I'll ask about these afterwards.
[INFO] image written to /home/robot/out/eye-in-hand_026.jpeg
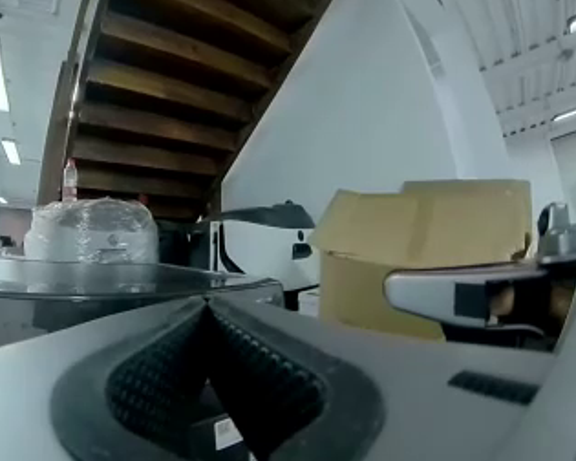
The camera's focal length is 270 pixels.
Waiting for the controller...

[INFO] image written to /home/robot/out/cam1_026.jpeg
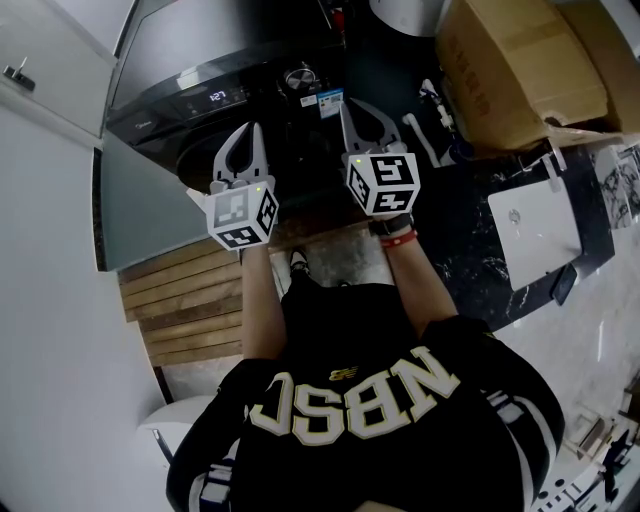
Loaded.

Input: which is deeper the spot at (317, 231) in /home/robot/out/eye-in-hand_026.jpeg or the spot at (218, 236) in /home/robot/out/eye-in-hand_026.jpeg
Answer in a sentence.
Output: As for the spot at (317, 231) in /home/robot/out/eye-in-hand_026.jpeg and the spot at (218, 236) in /home/robot/out/eye-in-hand_026.jpeg, the farther away is the spot at (218, 236) in /home/robot/out/eye-in-hand_026.jpeg.
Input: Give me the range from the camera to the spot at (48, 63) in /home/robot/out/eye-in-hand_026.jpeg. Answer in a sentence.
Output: The z-distance from the camera to the spot at (48, 63) in /home/robot/out/eye-in-hand_026.jpeg is 1.5 m.
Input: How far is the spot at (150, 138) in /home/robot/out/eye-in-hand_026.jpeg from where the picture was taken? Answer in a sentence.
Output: The distance from the camera to the spot at (150, 138) in /home/robot/out/eye-in-hand_026.jpeg comes out to 1.6 m.
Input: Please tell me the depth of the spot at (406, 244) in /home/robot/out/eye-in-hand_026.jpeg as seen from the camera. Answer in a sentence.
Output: The distance from the camera to the spot at (406, 244) in /home/robot/out/eye-in-hand_026.jpeg is 0.7 m.
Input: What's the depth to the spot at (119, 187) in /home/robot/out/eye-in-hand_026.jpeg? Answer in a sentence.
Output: Relative to the camera, the spot at (119, 187) in /home/robot/out/eye-in-hand_026.jpeg sits at a depth of 1.7 m.
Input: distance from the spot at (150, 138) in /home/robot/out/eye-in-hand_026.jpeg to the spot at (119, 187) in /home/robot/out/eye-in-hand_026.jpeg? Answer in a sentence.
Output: A string stretched from the spot at (150, 138) in /home/robot/out/eye-in-hand_026.jpeg to the spot at (119, 187) in /home/robot/out/eye-in-hand_026.jpeg would measure 0.4 m.
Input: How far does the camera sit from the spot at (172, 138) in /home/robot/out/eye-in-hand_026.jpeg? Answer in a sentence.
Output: In camera coordinates, the spot at (172, 138) in /home/robot/out/eye-in-hand_026.jpeg has a depth of 1.6 m.
